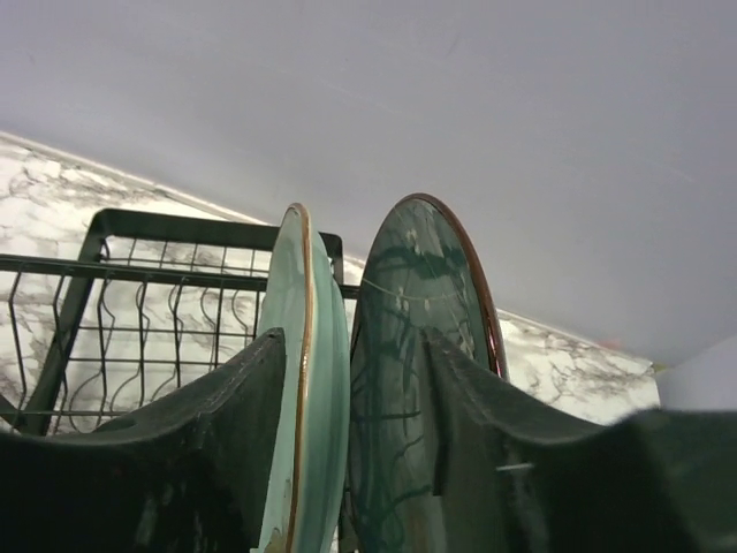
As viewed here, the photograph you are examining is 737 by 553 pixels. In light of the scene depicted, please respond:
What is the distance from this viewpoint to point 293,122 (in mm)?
512

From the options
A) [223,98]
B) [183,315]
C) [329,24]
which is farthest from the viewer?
[183,315]

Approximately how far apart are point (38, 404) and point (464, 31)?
512 millimetres

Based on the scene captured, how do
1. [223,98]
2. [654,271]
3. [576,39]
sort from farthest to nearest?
[654,271], [223,98], [576,39]

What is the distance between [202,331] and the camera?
0.532 metres

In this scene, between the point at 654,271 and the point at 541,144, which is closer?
the point at 541,144

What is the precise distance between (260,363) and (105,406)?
0.442m

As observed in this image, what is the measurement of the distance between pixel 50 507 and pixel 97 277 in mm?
281

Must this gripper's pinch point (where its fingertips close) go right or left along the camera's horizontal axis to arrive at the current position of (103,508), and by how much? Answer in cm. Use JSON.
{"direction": "left", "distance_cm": 2.4}

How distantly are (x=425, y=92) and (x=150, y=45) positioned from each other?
0.294 meters

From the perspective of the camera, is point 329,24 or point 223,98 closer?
point 329,24

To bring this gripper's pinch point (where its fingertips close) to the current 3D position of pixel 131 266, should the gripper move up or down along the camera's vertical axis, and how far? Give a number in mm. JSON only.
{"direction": "up", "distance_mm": 28}

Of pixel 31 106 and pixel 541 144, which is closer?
pixel 541 144

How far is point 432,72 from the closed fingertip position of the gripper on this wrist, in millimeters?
367

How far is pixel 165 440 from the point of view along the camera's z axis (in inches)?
2.44

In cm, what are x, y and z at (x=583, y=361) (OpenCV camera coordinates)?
(32.1, 12.4, 68.2)

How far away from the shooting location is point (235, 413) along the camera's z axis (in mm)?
87

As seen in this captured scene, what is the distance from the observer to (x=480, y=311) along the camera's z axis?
14.9 centimetres

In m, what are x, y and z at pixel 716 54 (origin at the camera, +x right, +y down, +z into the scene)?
(0.288, -0.188, 0.373)

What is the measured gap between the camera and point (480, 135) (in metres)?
0.478

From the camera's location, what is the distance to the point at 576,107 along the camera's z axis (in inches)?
17.01

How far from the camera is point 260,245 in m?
0.560

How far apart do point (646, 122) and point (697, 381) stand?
45.6cm

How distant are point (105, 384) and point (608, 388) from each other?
0.665m

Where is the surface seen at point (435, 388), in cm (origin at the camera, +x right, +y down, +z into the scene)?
(1.5, 2.5, 10.5)

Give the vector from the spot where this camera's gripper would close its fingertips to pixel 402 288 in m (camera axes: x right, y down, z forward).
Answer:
(0.021, -0.015, 0.077)

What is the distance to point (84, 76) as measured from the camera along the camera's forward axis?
516mm
